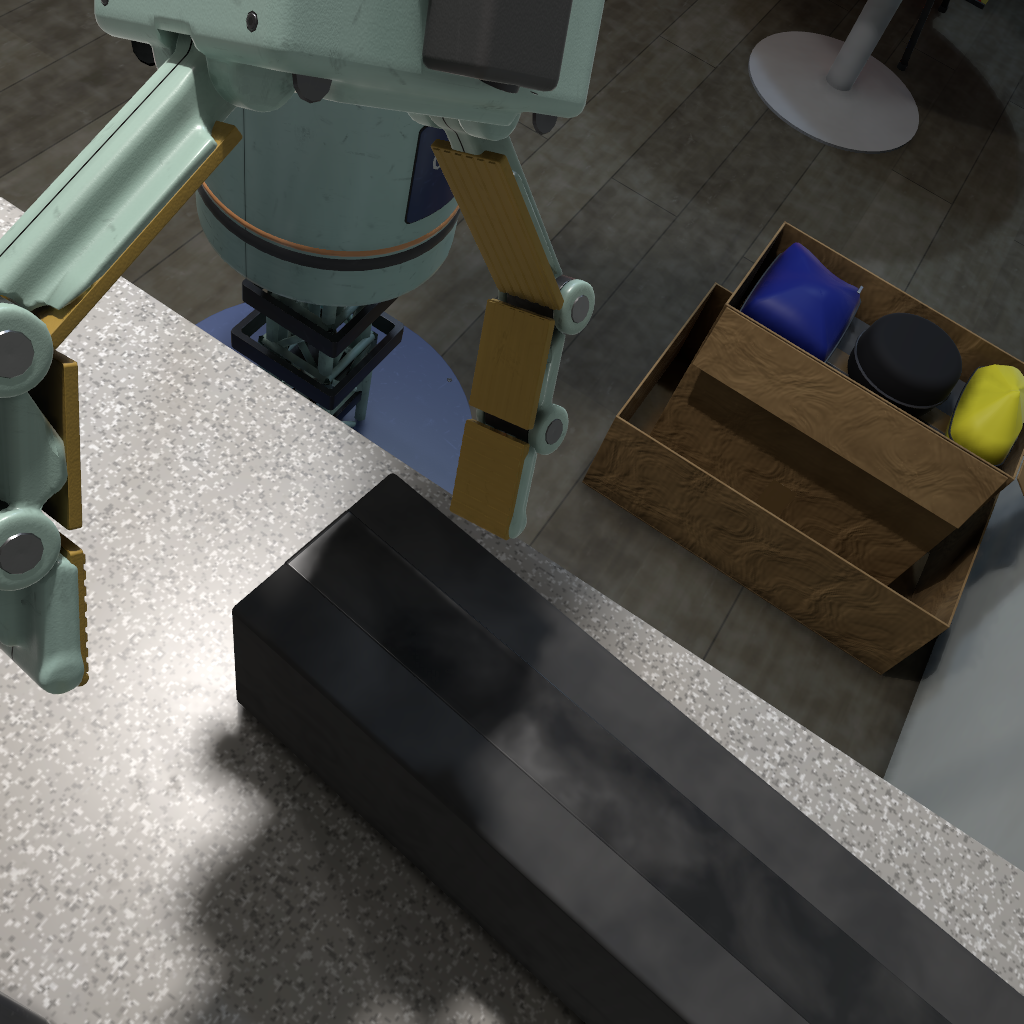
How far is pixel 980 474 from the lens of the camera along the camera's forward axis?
1.522 m

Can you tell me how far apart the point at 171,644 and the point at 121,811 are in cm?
9.8

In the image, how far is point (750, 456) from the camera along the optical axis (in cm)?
177.0

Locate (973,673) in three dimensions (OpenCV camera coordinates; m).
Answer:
(0.741, 0.259, 1.575)

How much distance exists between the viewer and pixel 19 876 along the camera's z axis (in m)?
0.499

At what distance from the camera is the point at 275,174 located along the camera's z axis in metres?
0.912

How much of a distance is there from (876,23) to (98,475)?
2529mm

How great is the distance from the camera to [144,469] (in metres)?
0.632

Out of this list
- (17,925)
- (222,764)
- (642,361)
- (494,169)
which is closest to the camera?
(494,169)

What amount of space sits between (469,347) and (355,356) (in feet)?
2.173

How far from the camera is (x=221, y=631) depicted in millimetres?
588

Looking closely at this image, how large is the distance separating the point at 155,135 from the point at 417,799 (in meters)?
0.324

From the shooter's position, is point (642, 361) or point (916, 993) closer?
point (916, 993)

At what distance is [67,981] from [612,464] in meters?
1.369

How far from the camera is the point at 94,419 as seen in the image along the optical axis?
64.3 cm

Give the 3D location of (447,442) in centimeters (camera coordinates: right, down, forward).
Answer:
(-9.8, -10.6, 149.5)

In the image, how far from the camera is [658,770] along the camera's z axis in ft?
1.541

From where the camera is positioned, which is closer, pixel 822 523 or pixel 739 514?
pixel 739 514

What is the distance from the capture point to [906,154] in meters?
2.622

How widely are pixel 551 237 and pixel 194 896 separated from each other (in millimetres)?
1850

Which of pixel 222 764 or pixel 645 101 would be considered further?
pixel 645 101

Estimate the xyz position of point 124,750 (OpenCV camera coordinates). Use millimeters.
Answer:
(-214, 132, 542)

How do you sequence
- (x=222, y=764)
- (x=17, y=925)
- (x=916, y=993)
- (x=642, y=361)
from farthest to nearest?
(x=642, y=361)
(x=222, y=764)
(x=17, y=925)
(x=916, y=993)
